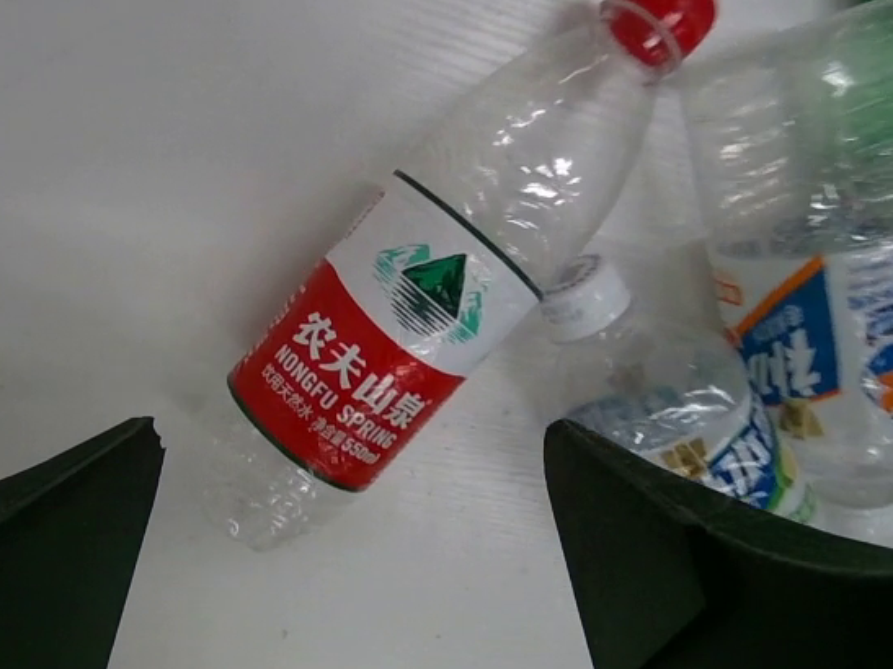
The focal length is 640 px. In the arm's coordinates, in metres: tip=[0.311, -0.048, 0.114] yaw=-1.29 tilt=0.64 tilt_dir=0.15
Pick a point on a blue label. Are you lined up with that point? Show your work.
Blue label: pixel (789, 356)
Where the gripper would land if lowered vertically: (341, 376)
Error right in the picture ≈ 0.156 m
Error up in the picture ≈ -0.001 m
Picture right, in the arm's axes = (cos(yaw), sin(yaw)) = (cos(-1.29), sin(-1.29)) = (0.277, -0.961)
Picture up, in the arm's axes = (-sin(yaw), cos(yaw)) = (0.961, 0.277)
Move = error right × picture right + error up × picture up = 0.156 × (0.277, -0.961) + (-0.001) × (0.961, 0.277) = (0.042, -0.150) m
Goal = tip + move = (0.311, -0.048) + (0.042, -0.150) = (0.353, -0.198) m
Distance to move = √(0.042² + (-0.150)²) = 0.156 m
Lined up (within 0.02 m)? 0.156 ≥ 0.02, so no
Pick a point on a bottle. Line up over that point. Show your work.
Bottle: pixel (510, 188)
Where the gripper would land if lowered vertically: (341, 376)
Error right in the picture ≈ 0.052 m
Error up in the picture ≈ 0.056 m
Picture right, in the arm's axes = (cos(yaw), sin(yaw)) = (cos(-1.29), sin(-1.29)) = (0.277, -0.961)
Picture up, in the arm's axes = (-sin(yaw), cos(yaw)) = (0.961, 0.277)
Move = error right × picture right + error up × picture up = 0.052 × (0.277, -0.961) + 0.056 × (0.961, 0.277) = (0.068, -0.034) m
Goal = tip + move = (0.311, -0.048) + (0.068, -0.034) = (0.379, -0.082) m
Distance to move = √(0.068² + (-0.034)²) = 0.076 m
Lined up to begin with (within 0.02 m)? 0.076 ≥ 0.02, so no
